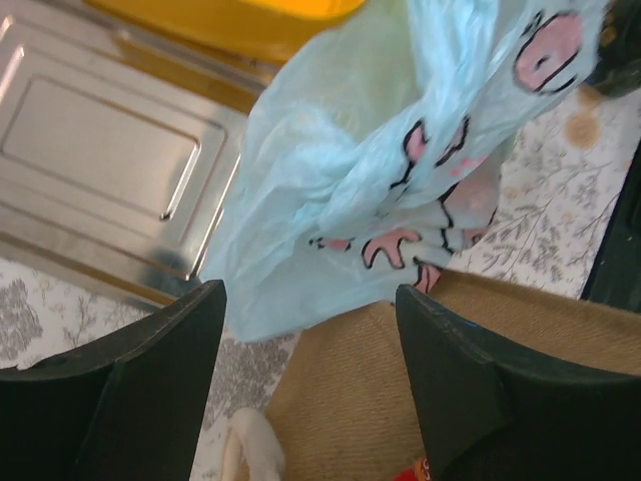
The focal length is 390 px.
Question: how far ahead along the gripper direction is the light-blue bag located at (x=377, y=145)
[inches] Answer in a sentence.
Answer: Along the tool axis, the light-blue bag located at (x=377, y=145) sits beyond the tool tip by 2.5 inches.

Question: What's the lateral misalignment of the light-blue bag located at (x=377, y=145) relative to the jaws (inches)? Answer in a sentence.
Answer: The off-center distance of the light-blue bag located at (x=377, y=145) from the gripper centerline is 1.2 inches to the right.

